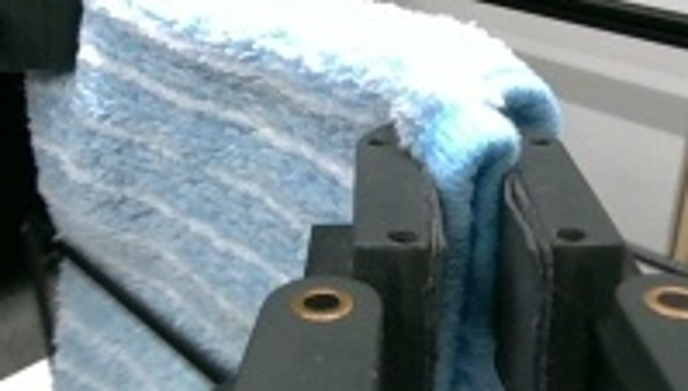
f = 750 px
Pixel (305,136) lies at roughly 0.130 m from the camera.
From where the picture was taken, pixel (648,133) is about 1.383 m away.
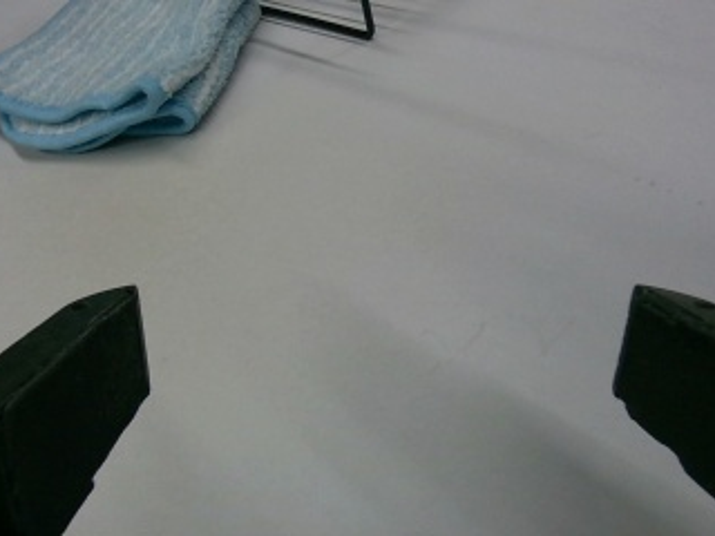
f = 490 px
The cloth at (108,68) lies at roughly 0.267 m from the camera.
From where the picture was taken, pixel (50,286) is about 0.203 m away.
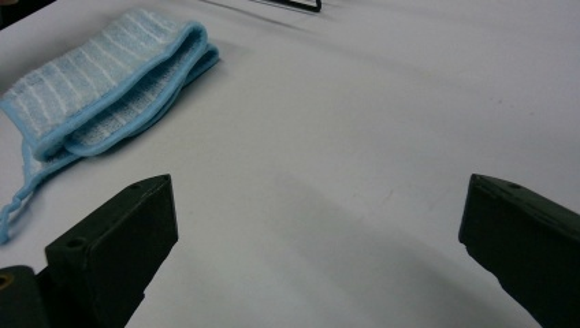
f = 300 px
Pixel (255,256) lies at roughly 0.143 m from the camera.
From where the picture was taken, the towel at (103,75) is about 0.241 m away.
